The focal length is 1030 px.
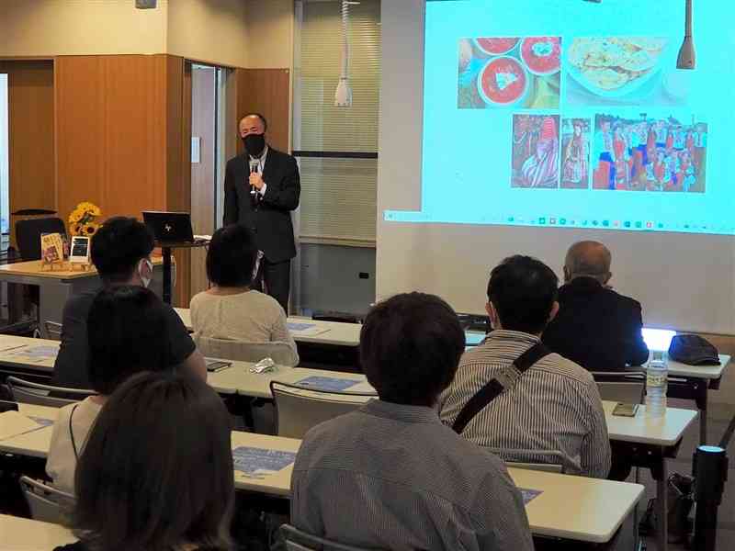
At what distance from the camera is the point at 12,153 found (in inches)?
358

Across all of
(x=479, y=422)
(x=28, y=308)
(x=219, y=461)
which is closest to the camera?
(x=219, y=461)

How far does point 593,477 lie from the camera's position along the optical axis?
9.42 feet

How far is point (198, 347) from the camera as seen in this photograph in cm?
432

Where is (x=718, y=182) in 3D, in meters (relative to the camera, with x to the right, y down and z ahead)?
(2.24, -0.60, 6.59)

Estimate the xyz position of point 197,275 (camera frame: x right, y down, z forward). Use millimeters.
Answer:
(-1488, 4, 8984)

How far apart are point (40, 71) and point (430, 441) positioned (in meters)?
7.73

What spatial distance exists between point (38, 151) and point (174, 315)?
643cm

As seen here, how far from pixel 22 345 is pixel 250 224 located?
3.02 meters

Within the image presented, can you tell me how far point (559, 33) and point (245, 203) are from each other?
2.47 meters

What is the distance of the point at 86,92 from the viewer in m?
8.47

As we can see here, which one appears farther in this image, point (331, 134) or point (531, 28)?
point (331, 134)

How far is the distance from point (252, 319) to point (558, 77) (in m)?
3.56

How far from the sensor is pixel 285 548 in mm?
2195

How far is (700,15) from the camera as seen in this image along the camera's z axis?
6547 mm

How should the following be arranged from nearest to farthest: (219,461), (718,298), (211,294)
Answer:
(219,461) < (211,294) < (718,298)

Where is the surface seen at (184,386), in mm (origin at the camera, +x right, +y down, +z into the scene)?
(-235, 142, 1317)

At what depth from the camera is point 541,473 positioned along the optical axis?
2.70 m

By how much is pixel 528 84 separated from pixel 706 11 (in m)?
1.22

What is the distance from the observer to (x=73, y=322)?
3.67m

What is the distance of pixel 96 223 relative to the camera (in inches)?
283

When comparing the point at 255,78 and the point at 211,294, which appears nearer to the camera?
the point at 211,294

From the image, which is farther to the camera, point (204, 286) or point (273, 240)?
point (204, 286)
